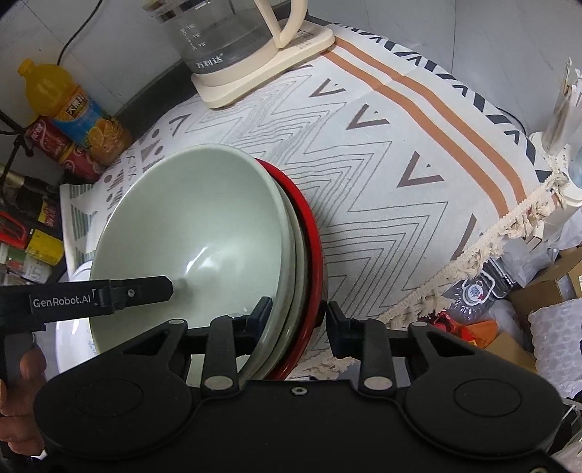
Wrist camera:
Prompt: Which of the two, the point at (153, 88) or the point at (447, 131), is further from the camera?
a) the point at (153, 88) b) the point at (447, 131)
Response: a)

Prompt: Which of the two, the point at (231, 363) or the point at (108, 90), is further from the camera?
a) the point at (231, 363) b) the point at (108, 90)
Response: b)

Prompt: Which of the two, the point at (165, 74) or the point at (384, 139), is further from the camera?
a) the point at (384, 139) b) the point at (165, 74)
Response: b)

Prompt: Report the depth value at the point at (428, 80).
a) 7 cm b) 51 cm c) 13 cm d) 26 cm
Response: d)

Prompt: If you measured straight from the point at (428, 80) to the point at (384, 139) with a ruler, what would you get?
a) 12 cm b) 3 cm c) 1 cm d) 6 cm
Response: a)

